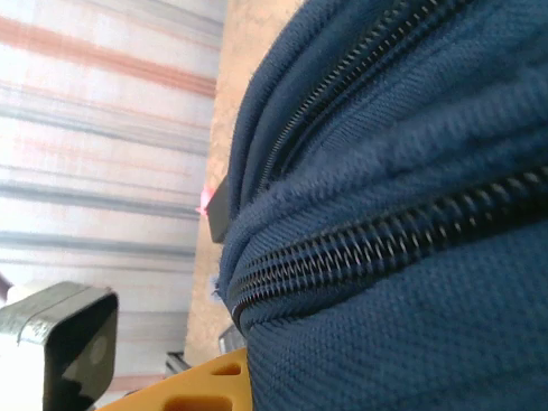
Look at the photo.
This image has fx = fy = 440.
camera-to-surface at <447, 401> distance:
0.045 meters
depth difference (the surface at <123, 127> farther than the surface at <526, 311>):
0.661 meters
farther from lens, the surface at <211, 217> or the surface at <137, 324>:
the surface at <137, 324>
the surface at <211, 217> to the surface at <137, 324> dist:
0.265 meters
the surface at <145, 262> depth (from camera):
0.736 meters
